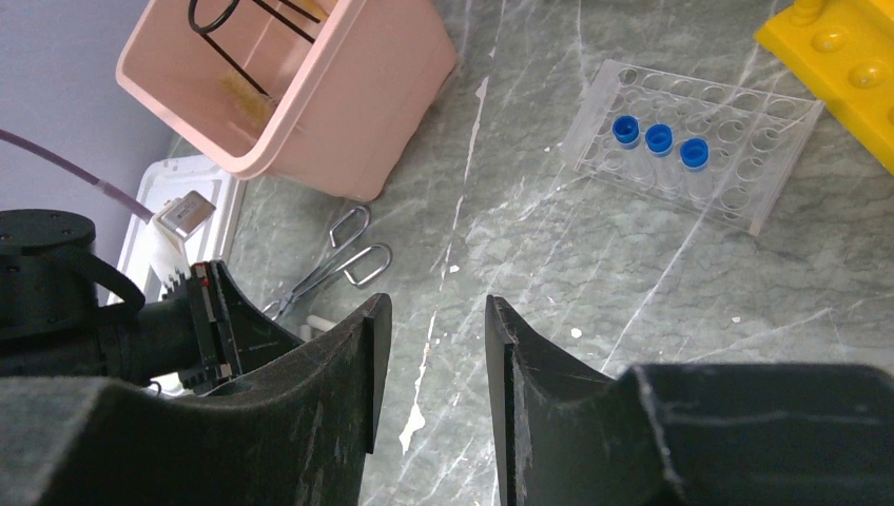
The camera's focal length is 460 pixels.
need to line the fingers up with the yellow block, which way, left or right? -> right
Camera distance of the yellow block in centimeters? Roughly is fine. -> about 27 centimetres
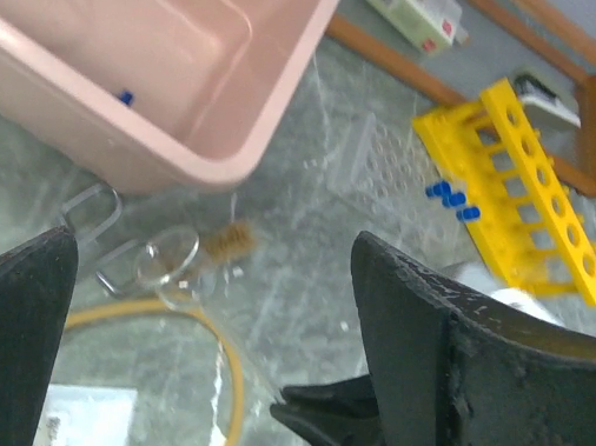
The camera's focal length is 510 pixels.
need to line the fingers up with the pink bin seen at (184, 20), which way, left or right? -> left
Camera distance of the pink bin in centimeters? Roughly is fine. -> about 43 centimetres
